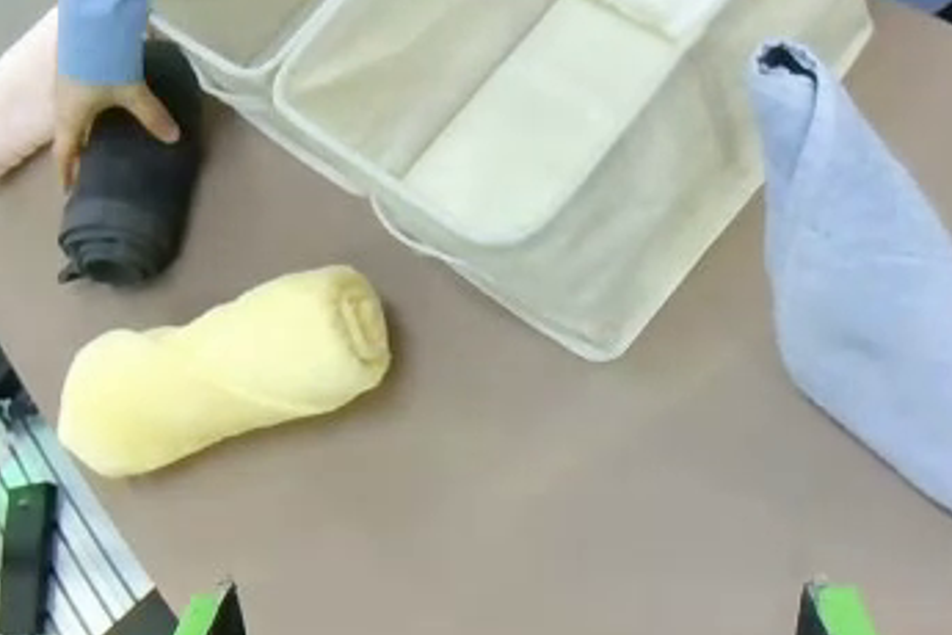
the yellow roll located at <222, 368> real width (cm) = 8.0
range to the yellow roll located at <222, 368> (cm) = 58.6
